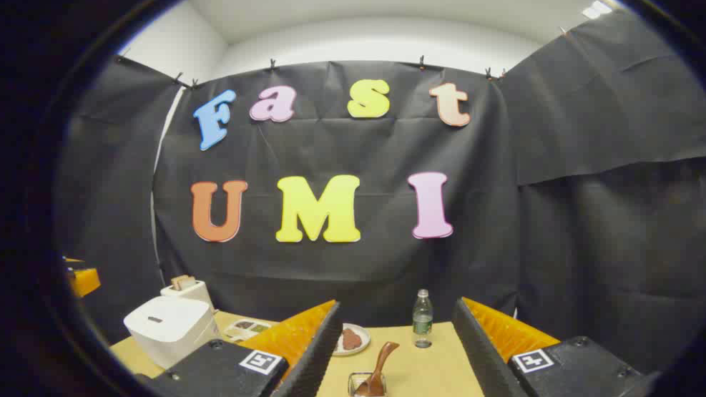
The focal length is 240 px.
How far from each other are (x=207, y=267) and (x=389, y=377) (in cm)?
90.1

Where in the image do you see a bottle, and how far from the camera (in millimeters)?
(423, 317), 573 millimeters

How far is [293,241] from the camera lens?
2.995 ft

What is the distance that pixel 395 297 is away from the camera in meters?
0.865

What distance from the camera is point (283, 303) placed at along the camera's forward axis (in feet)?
2.822

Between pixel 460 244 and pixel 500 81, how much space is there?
1066 mm

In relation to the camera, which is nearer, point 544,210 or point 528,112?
point 544,210

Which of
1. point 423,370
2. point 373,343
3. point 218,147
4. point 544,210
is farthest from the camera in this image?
point 218,147

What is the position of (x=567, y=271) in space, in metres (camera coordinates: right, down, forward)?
(0.770, 0.296, 0.526)

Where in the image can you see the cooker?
(171,327)

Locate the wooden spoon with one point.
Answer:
[380, 369]

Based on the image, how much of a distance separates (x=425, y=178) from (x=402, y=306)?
0.626 meters

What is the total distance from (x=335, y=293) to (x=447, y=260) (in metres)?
0.498

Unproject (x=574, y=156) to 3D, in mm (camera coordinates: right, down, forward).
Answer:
(780, -202, 533)

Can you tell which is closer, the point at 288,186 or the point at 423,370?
the point at 423,370

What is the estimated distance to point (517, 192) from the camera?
0.873 meters

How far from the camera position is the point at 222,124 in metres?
0.978

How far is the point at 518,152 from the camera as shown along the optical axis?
865mm

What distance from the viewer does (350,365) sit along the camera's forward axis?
477mm

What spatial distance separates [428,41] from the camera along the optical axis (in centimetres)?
107.0

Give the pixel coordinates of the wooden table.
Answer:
(430, 395)
